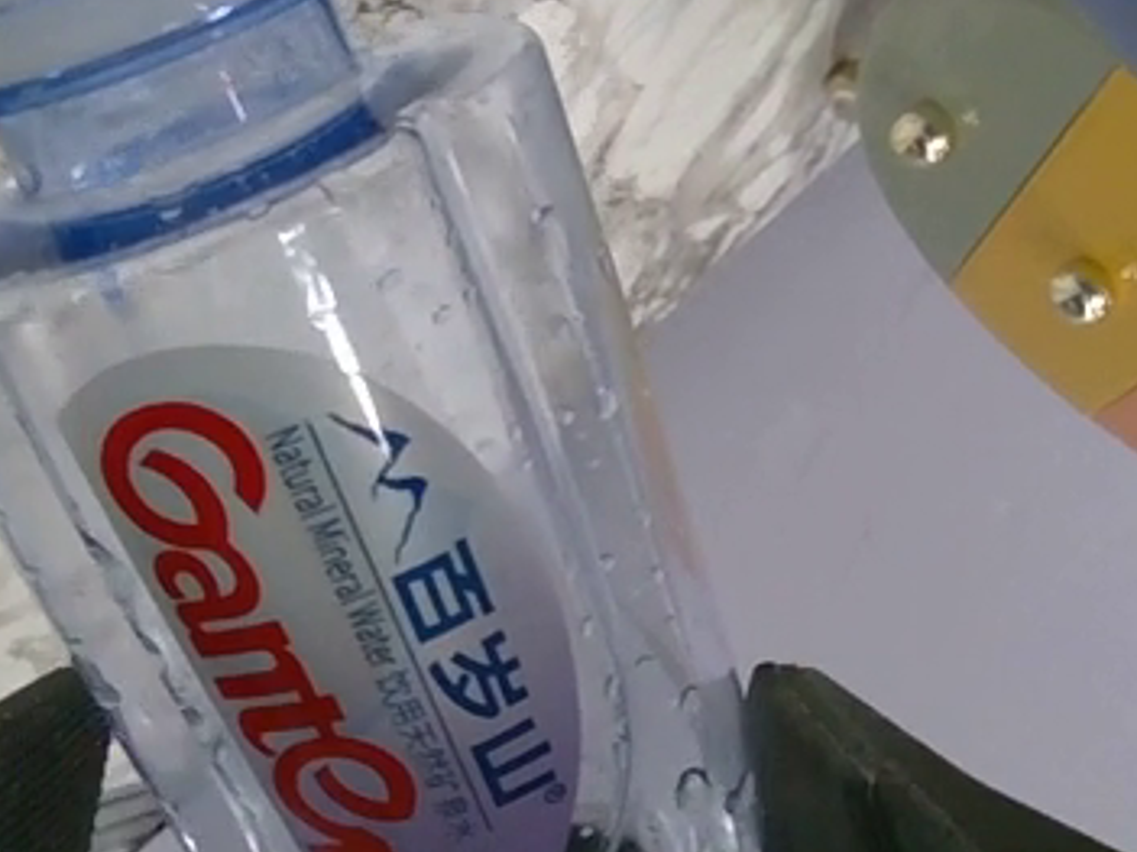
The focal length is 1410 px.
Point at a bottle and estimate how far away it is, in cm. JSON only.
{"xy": [260, 322], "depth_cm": 9.2}
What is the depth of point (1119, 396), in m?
0.54
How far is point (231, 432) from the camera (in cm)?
9.5
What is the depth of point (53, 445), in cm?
9.6
